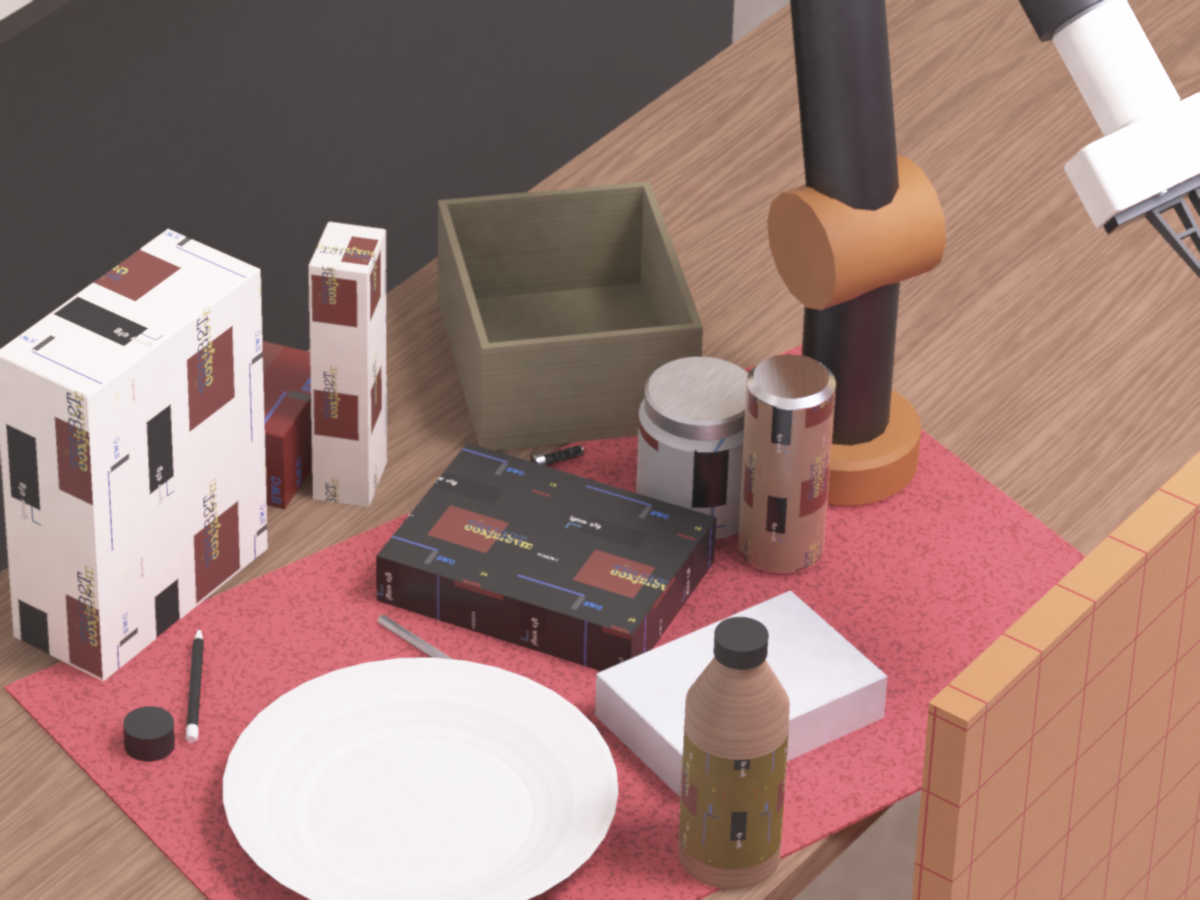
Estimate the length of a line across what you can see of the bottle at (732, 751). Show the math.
Real size ≈ 5.7 cm
Opposite edges: (683, 749), (786, 755)
Size in pixels = sqrt((786 - 683)^2 + (755 - 749)^2) = 103 px
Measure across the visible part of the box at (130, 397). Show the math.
Real size ≈ 23.5 cm
Opposite edges: (127, 259), (138, 652)
Size in pixels = sqrt((138 - 127)^2 + (652 - 259)^2) = 393 px
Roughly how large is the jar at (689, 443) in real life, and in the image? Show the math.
Real size ≈ 9.3 cm
Opposite edges: (686, 507), (695, 357)
Size in pixels = sqrt((695 - 686)^2 + (507 - 357)^2) = 150 px
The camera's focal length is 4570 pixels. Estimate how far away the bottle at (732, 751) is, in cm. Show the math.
Depth = focal length * real size / size in pixels = 4570 * 5.7 / 103 = 252.9 cm
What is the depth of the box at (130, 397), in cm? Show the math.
Depth = focal length * real size / size in pixels = 4570 * 23.5 / 393 = 273.3 cm
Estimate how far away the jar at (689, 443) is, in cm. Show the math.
Depth = focal length * real size / size in pixels = 4570 * 9.3 / 150 = 283.3 cm
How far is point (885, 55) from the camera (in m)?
2.71
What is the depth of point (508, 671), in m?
2.71
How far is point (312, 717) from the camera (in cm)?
265.0
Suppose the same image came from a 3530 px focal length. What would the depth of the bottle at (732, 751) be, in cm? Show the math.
Depth = focal length * real size / size in pixels = 3530 * 5.7 / 103 = 195.3 cm
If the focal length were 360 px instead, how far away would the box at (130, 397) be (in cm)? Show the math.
Depth = focal length * real size / size in pixels = 360 * 23.5 / 393 = 21.5 cm
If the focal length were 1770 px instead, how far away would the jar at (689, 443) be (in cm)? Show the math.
Depth = focal length * real size / size in pixels = 1770 * 9.3 / 150 = 109.7 cm
